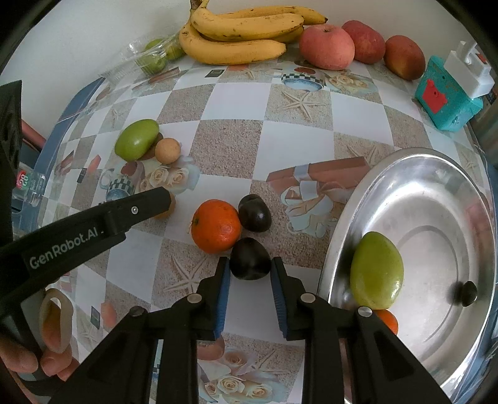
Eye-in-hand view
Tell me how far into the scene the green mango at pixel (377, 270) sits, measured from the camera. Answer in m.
Around 0.091 metres.

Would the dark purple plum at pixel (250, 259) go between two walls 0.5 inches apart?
nope

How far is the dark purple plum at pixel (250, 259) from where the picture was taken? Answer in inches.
4.5 inches or so.

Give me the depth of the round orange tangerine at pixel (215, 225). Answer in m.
0.115 metres or so.

